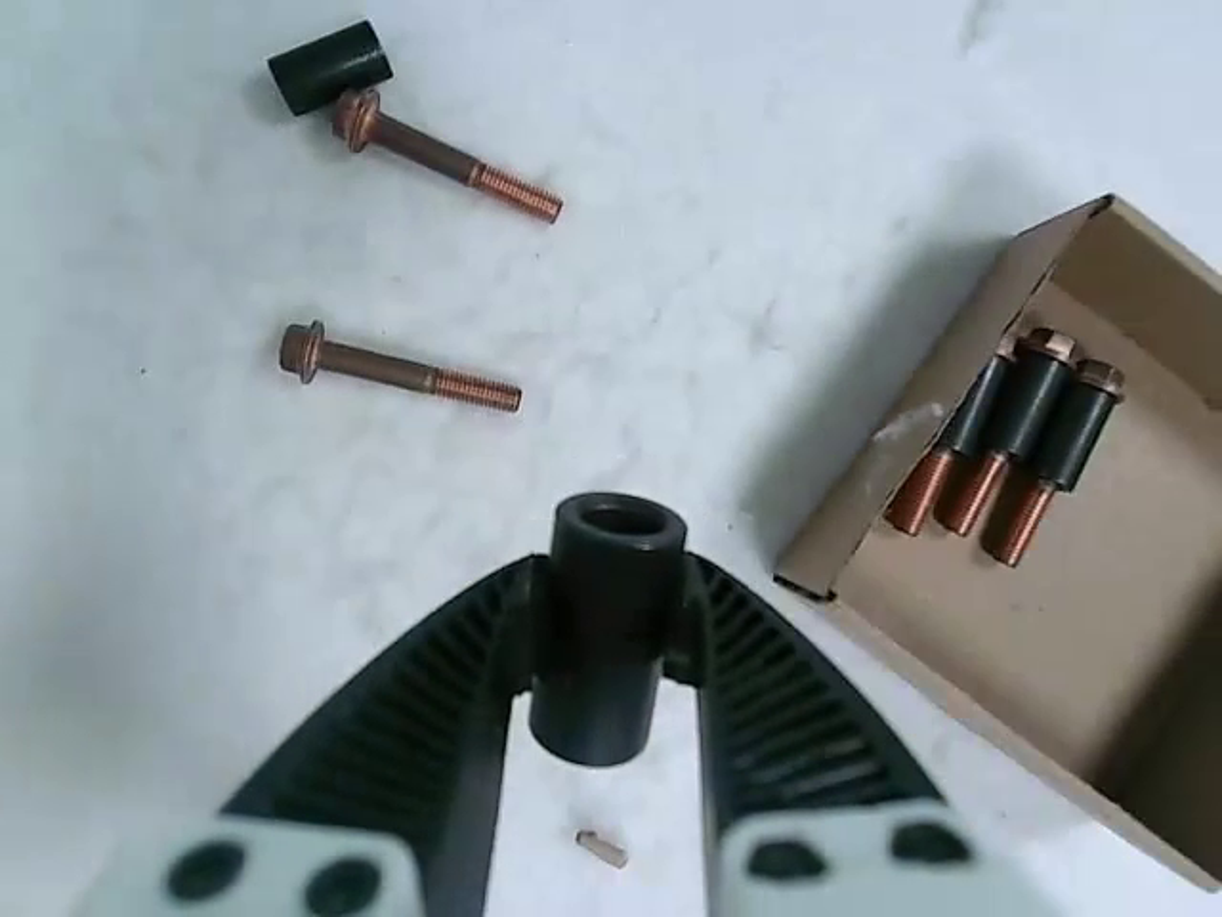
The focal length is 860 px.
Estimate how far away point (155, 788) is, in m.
0.267
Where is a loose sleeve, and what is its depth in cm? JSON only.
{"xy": [329, 71], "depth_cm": 25.6}
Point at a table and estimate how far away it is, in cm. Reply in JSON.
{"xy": [172, 575], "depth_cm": 26.7}
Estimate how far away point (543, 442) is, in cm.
27.9
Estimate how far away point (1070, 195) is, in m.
0.297
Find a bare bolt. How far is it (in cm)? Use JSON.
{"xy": [398, 367], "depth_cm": 26.5}
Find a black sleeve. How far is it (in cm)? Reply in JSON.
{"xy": [608, 650], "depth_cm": 12.4}
